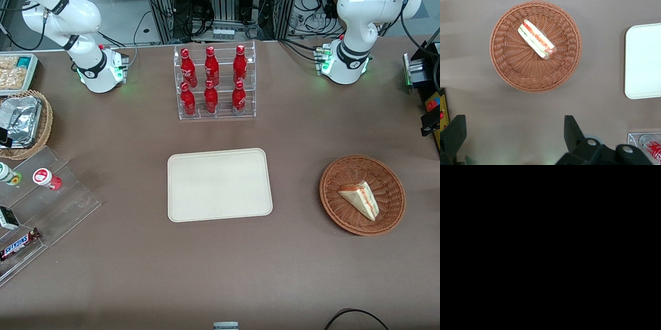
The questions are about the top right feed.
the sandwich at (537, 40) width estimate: 0.052 metres
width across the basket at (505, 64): 0.292 metres
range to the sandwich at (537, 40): 0.477 metres
